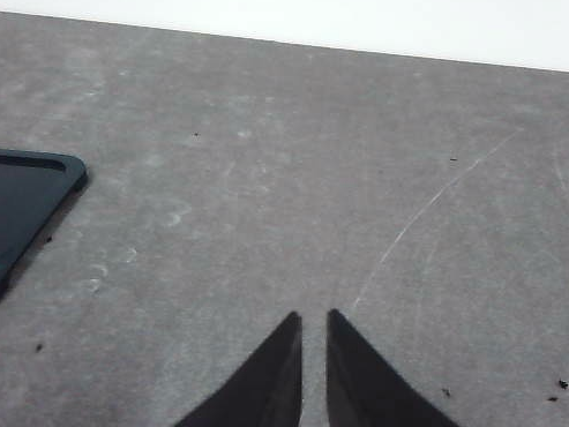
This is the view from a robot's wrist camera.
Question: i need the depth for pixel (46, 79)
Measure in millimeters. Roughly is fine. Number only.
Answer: 524

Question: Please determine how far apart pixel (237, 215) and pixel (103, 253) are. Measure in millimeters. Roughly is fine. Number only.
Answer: 90

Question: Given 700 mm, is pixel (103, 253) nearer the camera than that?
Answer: Yep.

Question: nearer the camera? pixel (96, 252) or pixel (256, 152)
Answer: pixel (96, 252)

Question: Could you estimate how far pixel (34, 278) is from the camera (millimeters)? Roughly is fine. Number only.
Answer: 295

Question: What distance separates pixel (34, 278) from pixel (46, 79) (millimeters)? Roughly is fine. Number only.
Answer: 300

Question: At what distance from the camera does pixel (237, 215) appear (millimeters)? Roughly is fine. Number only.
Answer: 361

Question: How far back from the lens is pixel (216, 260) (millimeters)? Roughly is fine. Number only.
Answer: 320

